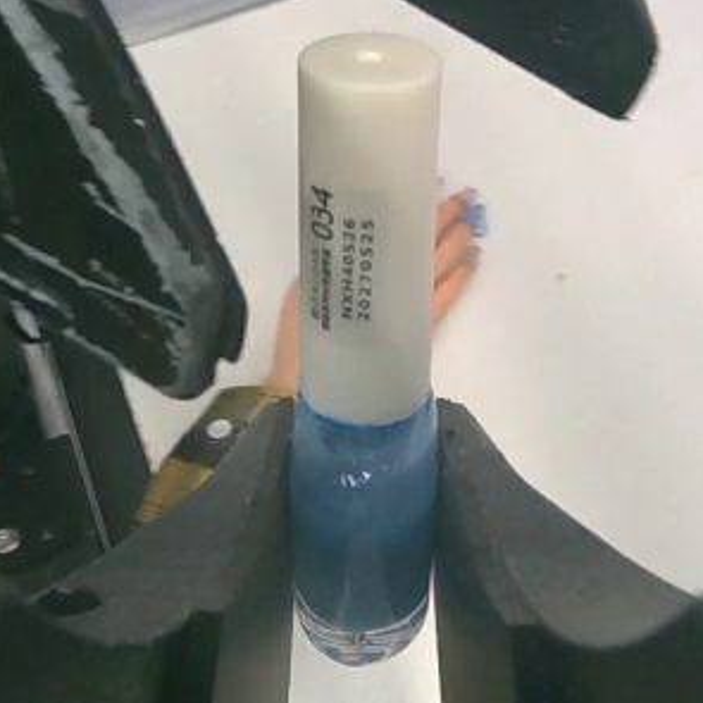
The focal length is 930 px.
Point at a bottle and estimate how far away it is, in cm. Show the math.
Location: (363, 468)
Edges: (304, 348), (430, 349)
Span in the image = √((430 − 304)² + (349 − 348)²) = 126 px
Real span ≈ 1.5 cm
Distance = focal length × real span / span in the image = 930 × 1.5 / 126 = 11.1 cm
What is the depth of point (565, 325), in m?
0.56
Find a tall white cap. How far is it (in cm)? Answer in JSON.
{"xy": [368, 86], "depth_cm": 9.1}
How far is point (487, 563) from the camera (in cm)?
8.5
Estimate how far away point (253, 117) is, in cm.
64.2
